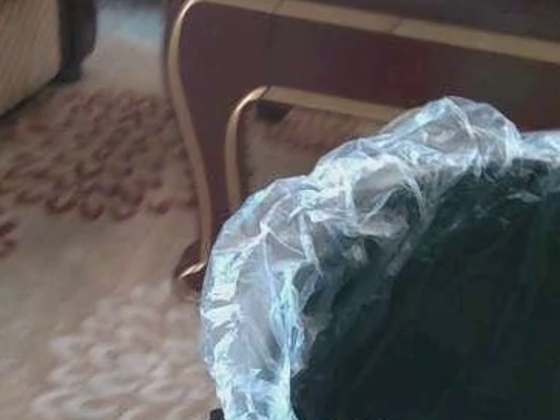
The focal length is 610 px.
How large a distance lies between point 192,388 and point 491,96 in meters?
0.47

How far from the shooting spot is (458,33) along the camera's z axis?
646 mm

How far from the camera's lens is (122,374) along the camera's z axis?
715 millimetres

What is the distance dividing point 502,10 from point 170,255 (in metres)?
0.56

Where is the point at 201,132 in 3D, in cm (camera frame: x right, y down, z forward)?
(-9.6, -9.2, 73.8)

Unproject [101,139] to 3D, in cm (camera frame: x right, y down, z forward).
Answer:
(-37.4, -14.5, 125.9)

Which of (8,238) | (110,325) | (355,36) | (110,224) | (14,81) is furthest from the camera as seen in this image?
(14,81)

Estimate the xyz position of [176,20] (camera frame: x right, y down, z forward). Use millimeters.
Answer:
(-114, -204, 678)

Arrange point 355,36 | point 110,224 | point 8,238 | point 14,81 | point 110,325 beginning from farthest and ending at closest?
point 14,81
point 110,224
point 8,238
point 110,325
point 355,36

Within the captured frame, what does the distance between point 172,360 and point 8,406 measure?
0.20 m

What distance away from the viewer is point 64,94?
4.666 ft

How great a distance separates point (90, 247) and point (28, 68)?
523mm

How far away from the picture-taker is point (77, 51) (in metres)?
1.45

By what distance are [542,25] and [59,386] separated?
64.1cm

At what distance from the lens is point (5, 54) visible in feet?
3.74

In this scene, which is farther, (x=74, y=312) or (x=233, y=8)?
(x=74, y=312)

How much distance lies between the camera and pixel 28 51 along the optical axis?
48.42 inches

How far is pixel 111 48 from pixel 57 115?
50.1 centimetres

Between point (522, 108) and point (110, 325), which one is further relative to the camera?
point (110, 325)

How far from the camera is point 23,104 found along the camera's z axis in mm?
1337

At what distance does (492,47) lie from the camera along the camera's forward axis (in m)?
0.65

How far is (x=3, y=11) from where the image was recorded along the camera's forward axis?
110.0 cm

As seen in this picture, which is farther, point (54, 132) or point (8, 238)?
point (54, 132)
